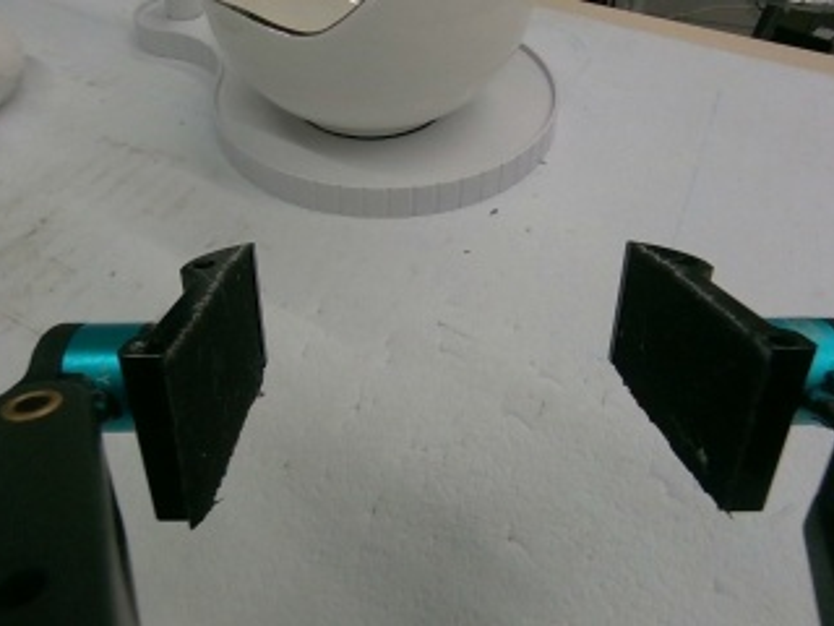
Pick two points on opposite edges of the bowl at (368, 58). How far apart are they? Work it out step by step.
Real span ~ 10.3 cm
Edges: (233, 69), (496, 69)
Span in the image = 496 - 233 = 263 px
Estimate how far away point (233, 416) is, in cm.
9.5
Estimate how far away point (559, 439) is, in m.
0.17
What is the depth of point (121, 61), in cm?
32.2
